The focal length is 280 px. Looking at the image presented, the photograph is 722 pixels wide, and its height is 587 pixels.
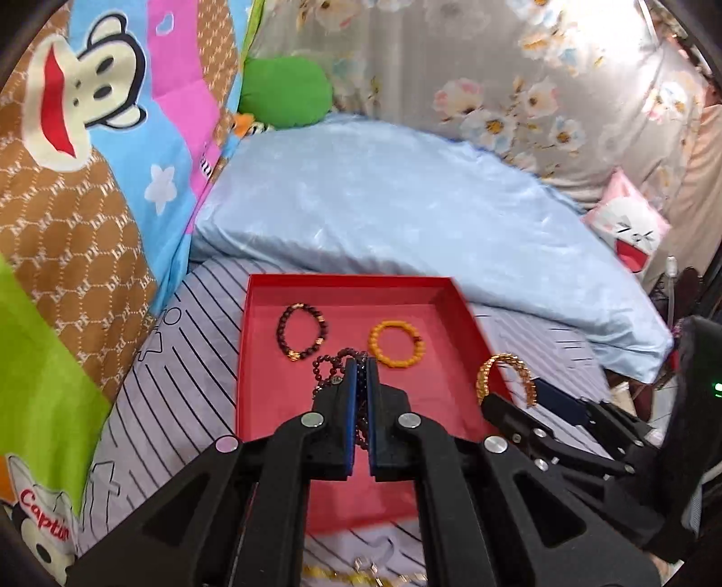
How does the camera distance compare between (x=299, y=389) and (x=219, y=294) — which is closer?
(x=299, y=389)

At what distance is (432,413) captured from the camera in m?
0.252

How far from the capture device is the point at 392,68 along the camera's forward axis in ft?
2.371

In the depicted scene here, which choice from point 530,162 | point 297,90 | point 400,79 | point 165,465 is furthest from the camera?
point 530,162

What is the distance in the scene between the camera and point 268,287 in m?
0.287

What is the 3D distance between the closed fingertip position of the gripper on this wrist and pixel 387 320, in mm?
194

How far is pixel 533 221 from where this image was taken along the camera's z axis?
2.028 feet

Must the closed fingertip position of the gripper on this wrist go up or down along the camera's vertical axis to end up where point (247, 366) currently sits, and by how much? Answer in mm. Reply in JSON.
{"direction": "down", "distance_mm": 31}

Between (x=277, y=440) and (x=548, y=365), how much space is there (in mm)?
396

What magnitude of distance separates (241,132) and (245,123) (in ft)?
0.117

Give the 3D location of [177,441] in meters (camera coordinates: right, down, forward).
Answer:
(-0.160, 0.129, 0.179)

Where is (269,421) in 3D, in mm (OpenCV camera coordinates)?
(-81, 113, 217)

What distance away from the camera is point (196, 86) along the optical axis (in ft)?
0.951

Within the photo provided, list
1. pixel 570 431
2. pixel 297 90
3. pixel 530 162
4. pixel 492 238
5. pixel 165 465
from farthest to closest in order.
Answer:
pixel 530 162 → pixel 297 90 → pixel 492 238 → pixel 570 431 → pixel 165 465

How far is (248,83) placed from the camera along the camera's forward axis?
0.586 m

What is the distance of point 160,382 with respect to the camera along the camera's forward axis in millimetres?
210

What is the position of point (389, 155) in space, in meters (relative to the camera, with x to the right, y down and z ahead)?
(0.077, -0.367, 0.672)

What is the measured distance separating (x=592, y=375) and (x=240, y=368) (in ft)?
1.646

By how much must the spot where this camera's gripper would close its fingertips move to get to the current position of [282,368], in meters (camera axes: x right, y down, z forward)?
(-0.076, 0.038, 0.127)

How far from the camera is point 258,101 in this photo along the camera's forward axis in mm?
621

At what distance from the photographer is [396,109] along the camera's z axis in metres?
0.855

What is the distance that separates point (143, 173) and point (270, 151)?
14.97 inches

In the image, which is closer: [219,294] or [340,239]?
[219,294]

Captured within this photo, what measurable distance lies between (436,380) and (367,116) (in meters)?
0.972

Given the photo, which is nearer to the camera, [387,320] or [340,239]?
[387,320]

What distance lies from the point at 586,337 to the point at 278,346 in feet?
1.820

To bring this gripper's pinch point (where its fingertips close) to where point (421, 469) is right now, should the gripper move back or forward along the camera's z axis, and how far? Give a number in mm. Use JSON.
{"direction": "back", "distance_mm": 72}
